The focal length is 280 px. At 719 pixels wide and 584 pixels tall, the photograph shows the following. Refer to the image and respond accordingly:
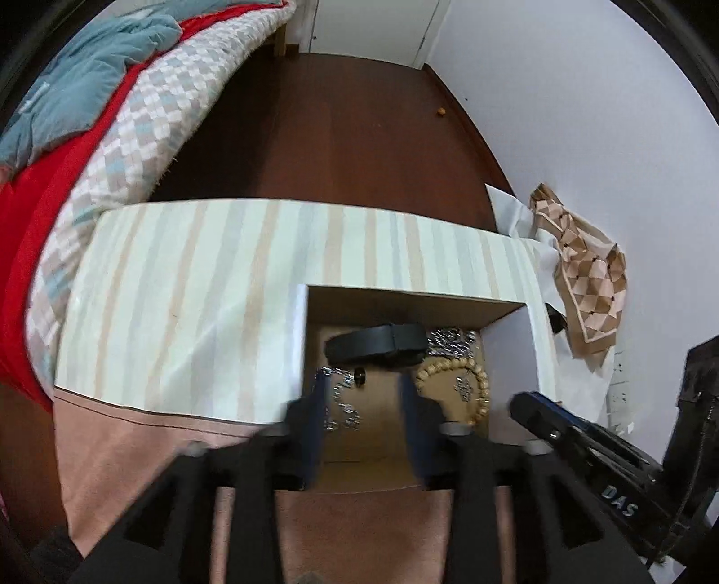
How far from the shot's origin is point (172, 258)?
0.217m

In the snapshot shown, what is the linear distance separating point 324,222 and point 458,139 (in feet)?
4.329

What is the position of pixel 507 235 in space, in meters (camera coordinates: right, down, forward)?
(0.405, -0.194, 0.673)

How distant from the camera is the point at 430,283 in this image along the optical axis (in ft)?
0.875

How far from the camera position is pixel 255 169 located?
83.9 centimetres

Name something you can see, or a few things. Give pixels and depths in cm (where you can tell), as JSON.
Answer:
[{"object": "small dark ring", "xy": [360, 375]}, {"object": "striped cloth", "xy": [202, 306], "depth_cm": 20.8}, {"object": "wooden bead bracelet", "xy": [481, 378]}, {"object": "black band", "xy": [378, 344]}, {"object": "open cardboard box", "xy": [512, 351], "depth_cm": 20.9}]

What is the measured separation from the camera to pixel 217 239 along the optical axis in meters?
0.234

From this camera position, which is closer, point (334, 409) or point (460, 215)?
point (334, 409)

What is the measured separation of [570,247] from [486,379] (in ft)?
2.333

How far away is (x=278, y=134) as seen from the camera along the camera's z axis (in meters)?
0.929

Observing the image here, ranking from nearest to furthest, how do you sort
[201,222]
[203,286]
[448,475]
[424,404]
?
1. [448,475]
2. [424,404]
3. [203,286]
4. [201,222]

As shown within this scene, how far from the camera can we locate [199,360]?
0.188m

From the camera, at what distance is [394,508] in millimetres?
184

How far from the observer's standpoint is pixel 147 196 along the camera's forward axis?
0.284m

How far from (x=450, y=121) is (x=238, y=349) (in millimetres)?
1624

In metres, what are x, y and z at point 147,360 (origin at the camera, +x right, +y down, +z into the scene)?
(-0.184, 0.048, 0.180)

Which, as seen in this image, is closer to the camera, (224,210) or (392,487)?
(392,487)

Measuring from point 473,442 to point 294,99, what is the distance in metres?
1.487
